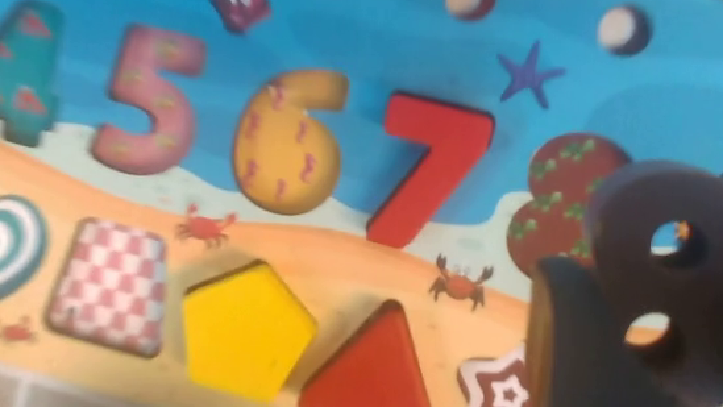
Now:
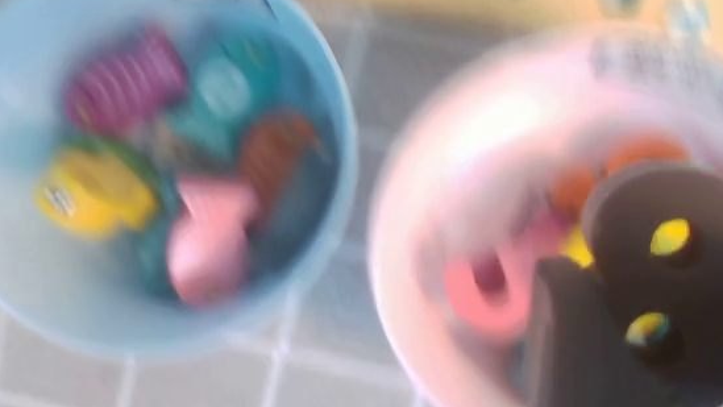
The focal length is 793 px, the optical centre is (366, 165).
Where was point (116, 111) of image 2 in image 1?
out of view
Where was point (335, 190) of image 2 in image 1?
out of view
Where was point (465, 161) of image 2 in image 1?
out of view
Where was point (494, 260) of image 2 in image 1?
out of view
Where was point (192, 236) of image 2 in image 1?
out of view
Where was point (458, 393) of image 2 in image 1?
out of view
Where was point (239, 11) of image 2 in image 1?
out of view
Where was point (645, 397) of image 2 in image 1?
on the gripper
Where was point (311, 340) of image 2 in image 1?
out of view
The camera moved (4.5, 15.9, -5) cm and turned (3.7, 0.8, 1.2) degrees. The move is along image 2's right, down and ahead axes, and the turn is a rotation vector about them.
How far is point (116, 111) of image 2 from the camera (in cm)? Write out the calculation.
Match in image 1: out of view, so can't triangulate
Depth ≈ 25.1 cm
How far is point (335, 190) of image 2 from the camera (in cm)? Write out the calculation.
Match in image 1: out of view, so can't triangulate
Depth ≈ 22.6 cm
